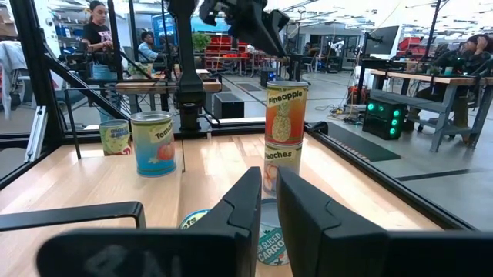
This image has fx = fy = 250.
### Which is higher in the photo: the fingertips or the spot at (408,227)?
the fingertips

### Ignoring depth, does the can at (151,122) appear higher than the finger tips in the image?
yes

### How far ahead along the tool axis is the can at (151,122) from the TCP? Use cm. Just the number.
28.7

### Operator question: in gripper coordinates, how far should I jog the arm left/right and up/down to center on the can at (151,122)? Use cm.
16.5 left, 6.1 down

